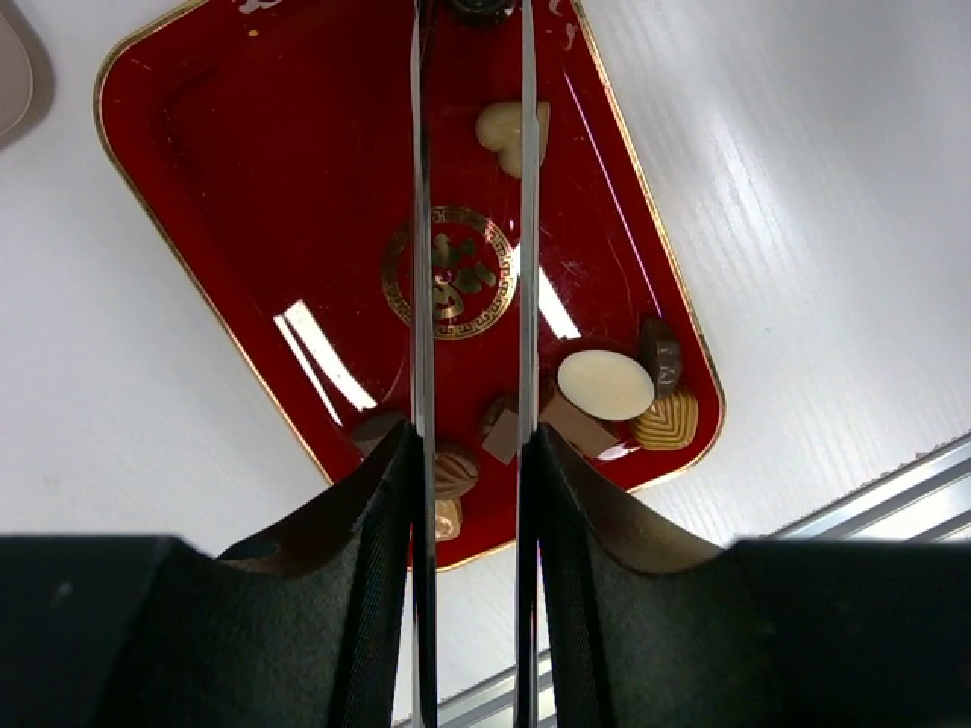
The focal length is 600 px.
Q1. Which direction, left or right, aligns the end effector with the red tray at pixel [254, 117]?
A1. left

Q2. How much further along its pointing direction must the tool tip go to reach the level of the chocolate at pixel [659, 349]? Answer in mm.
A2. about 76 mm

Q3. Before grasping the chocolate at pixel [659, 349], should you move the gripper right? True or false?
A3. true

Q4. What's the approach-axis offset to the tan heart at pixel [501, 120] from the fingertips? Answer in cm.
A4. about 12.4 cm

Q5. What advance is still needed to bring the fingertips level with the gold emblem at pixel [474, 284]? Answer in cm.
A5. about 10.1 cm

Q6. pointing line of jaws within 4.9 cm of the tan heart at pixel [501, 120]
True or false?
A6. true

